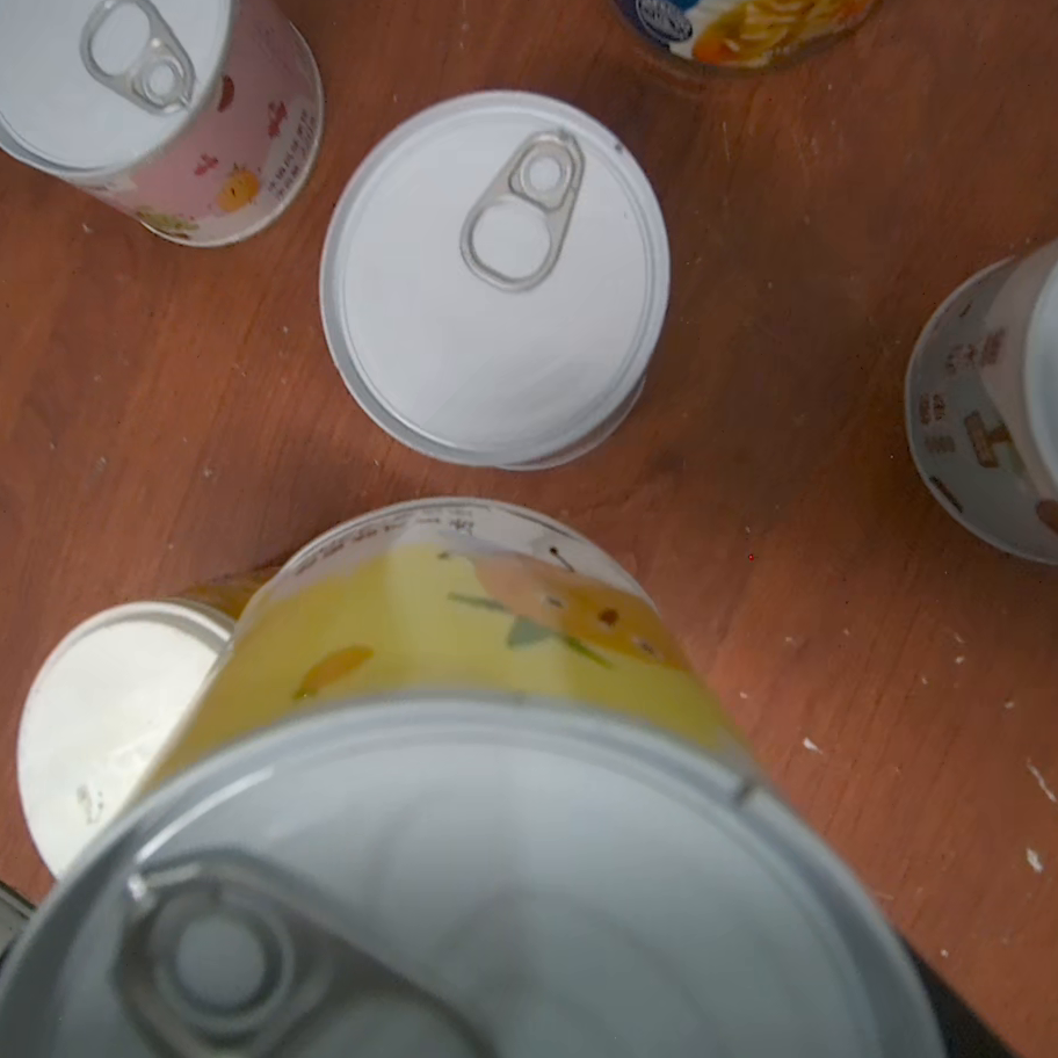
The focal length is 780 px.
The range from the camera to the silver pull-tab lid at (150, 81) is 0.189 m.
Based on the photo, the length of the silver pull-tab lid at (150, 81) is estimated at 0.033 m.
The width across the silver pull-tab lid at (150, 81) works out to 0.021 m.
